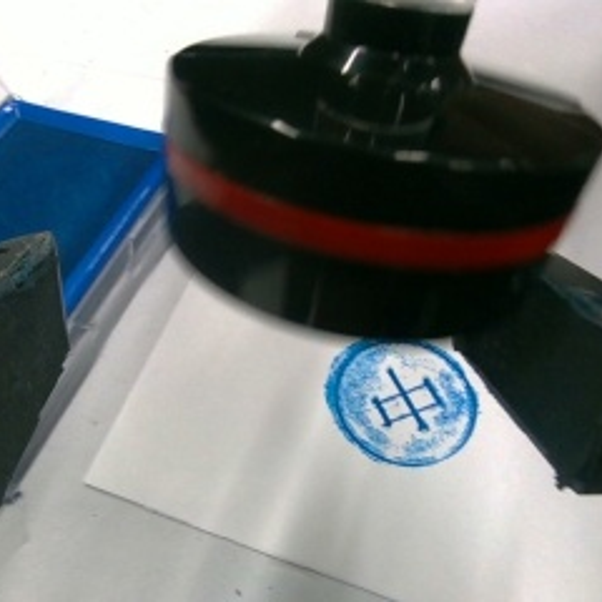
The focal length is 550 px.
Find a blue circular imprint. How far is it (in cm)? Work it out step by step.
Location: (400, 405)
Edges: (327, 403), (477, 403)
Size in pixels = 477 - 327 = 150 px
Physical size ≈ 4.2 cm
Depth = focal length × physical size / size in pixels = 550 × 4.2 / 150 = 15.4 cm
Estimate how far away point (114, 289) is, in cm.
18.1
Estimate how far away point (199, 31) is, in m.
0.278
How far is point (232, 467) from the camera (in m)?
0.146
